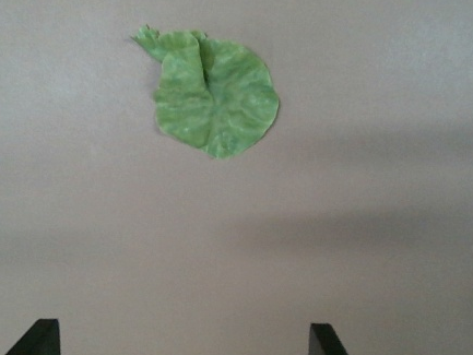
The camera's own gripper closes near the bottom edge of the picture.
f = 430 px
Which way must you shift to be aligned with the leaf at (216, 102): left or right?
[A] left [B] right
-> B
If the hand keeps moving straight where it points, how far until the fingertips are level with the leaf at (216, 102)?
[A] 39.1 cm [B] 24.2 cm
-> B
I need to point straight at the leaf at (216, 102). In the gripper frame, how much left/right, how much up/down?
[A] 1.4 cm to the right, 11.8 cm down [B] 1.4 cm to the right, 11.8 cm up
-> B
